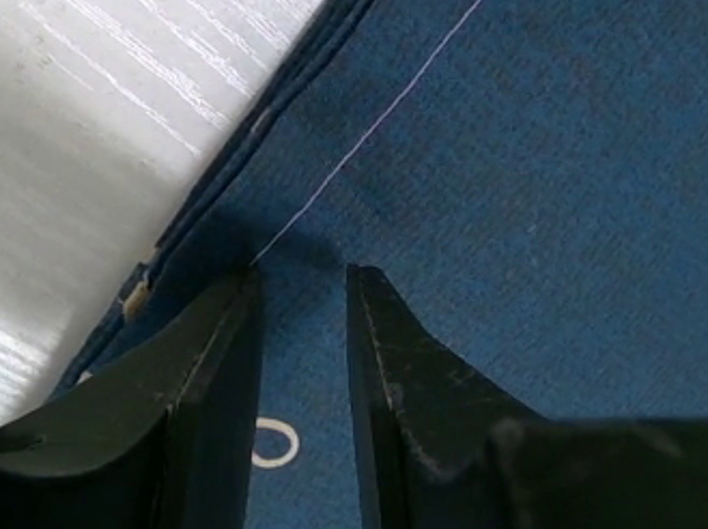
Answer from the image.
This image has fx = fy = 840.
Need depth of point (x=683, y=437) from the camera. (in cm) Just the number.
3.5
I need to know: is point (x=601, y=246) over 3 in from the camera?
yes
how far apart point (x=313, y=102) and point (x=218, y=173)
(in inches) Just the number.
0.8
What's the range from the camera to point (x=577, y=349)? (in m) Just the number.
0.182
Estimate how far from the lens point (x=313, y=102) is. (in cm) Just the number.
13.6
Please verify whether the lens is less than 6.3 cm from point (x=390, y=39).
no
